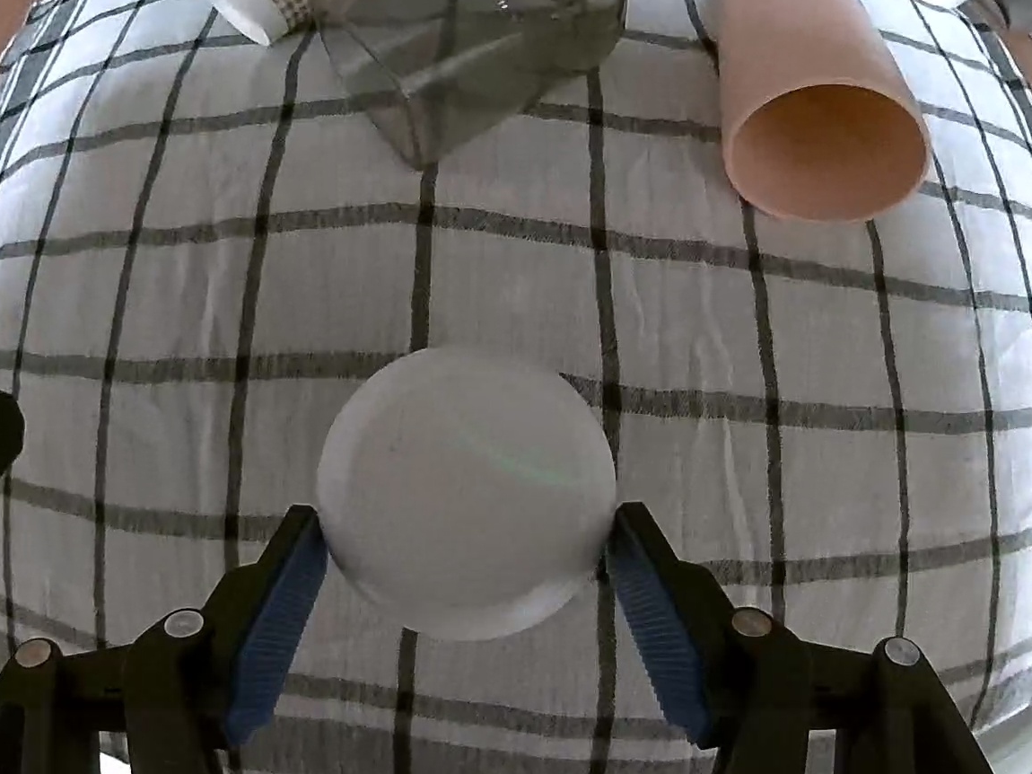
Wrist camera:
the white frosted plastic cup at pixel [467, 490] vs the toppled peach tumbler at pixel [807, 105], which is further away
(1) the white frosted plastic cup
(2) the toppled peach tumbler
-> (2) the toppled peach tumbler
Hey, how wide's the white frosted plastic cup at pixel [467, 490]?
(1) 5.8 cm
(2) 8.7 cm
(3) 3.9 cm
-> (1) 5.8 cm
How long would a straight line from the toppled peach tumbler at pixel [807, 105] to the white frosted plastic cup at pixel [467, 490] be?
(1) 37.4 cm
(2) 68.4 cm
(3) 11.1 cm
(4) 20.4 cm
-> (4) 20.4 cm
